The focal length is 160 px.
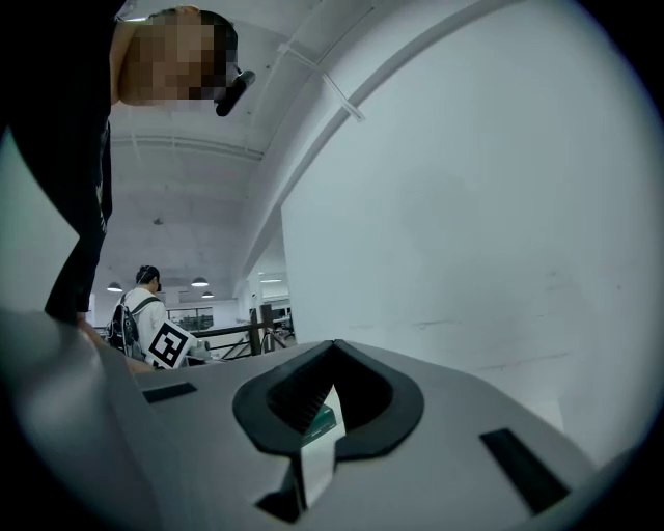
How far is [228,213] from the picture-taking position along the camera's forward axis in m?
3.267

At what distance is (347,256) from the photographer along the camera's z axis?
71.2 centimetres

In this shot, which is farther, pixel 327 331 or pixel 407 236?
pixel 327 331

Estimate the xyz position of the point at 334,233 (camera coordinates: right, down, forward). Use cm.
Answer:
(0.4, -14.7, 78.0)

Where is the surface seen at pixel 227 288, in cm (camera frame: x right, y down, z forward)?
(-377.2, 92.4, 490.9)

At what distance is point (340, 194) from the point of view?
2.447ft

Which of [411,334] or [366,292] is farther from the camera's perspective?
[366,292]

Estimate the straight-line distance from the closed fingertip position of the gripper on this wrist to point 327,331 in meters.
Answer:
0.796

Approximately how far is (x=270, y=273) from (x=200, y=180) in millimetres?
3071

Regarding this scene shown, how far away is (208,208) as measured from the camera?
2.899 m

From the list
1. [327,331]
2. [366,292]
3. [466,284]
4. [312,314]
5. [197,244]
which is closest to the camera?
[466,284]

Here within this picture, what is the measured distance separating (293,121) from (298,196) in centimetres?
98.6

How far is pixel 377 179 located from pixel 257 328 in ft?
7.229

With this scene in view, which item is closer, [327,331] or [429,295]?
[429,295]

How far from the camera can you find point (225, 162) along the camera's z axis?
2.020m

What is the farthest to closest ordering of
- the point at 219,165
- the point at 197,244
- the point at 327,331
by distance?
the point at 197,244 > the point at 219,165 > the point at 327,331

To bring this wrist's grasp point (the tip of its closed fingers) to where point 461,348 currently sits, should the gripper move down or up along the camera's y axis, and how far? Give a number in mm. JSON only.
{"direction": "down", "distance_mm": 191}

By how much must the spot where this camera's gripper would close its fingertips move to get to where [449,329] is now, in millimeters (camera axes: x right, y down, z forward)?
(340, 138, 263)

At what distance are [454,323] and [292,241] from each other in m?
1.116

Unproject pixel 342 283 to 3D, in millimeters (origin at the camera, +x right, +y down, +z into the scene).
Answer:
(43, 98, 733)

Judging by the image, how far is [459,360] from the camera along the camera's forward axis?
335mm

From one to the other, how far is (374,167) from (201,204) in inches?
150.18

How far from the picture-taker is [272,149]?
1721 mm

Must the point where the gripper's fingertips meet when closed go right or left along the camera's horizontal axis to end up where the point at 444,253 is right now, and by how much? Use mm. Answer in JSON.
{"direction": "right", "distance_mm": 323}

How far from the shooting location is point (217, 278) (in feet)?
15.518

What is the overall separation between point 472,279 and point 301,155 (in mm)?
1178

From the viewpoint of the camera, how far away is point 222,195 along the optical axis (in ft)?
8.850
